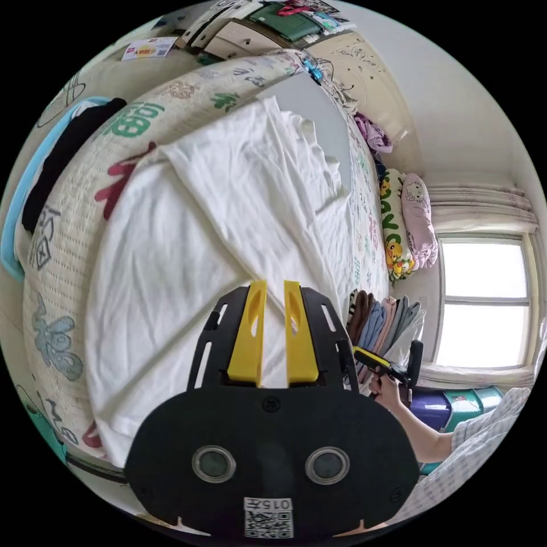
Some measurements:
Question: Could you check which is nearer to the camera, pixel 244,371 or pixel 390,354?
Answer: pixel 244,371

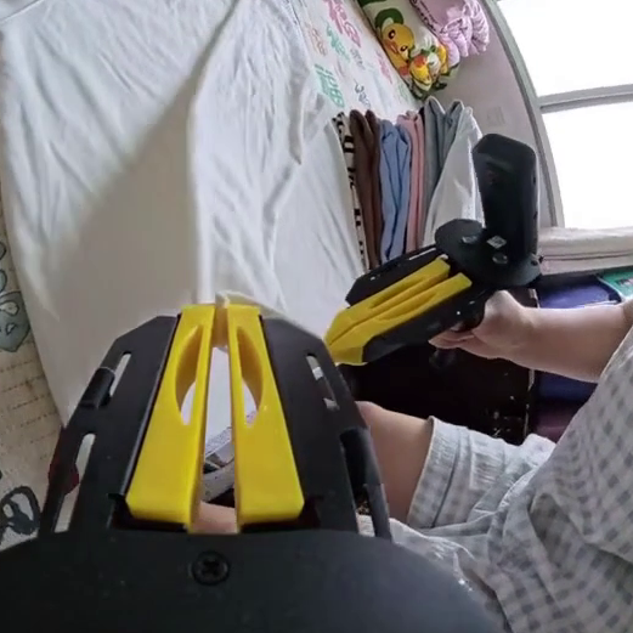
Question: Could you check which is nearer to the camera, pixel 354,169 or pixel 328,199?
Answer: pixel 328,199

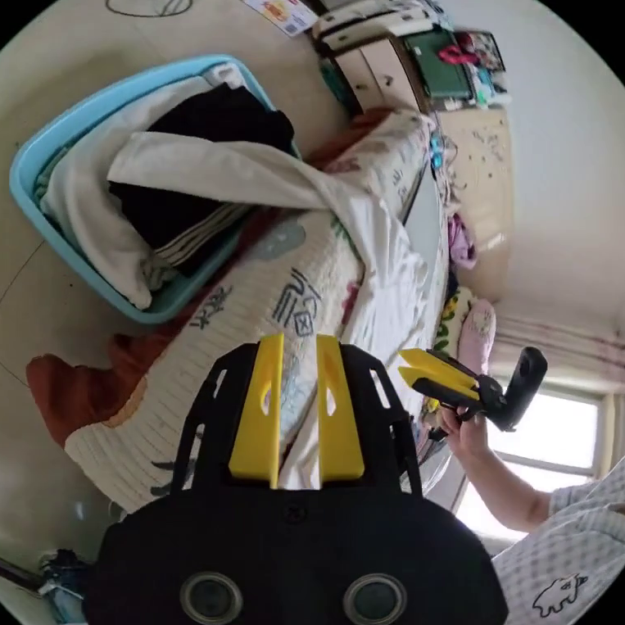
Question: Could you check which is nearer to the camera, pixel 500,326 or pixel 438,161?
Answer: pixel 438,161

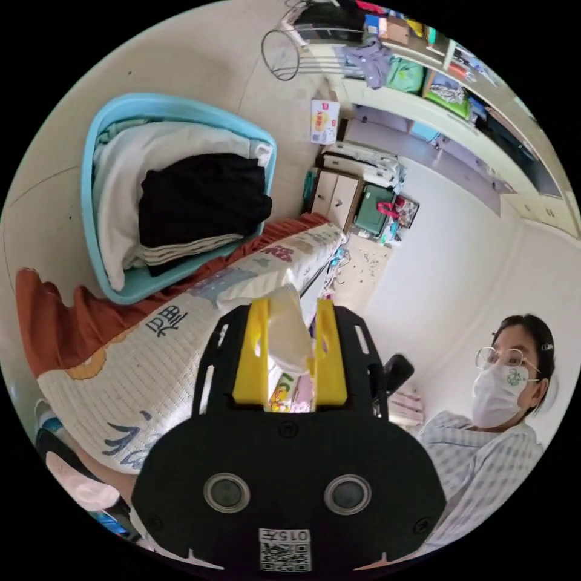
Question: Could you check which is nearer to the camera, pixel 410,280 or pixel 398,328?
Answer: pixel 410,280

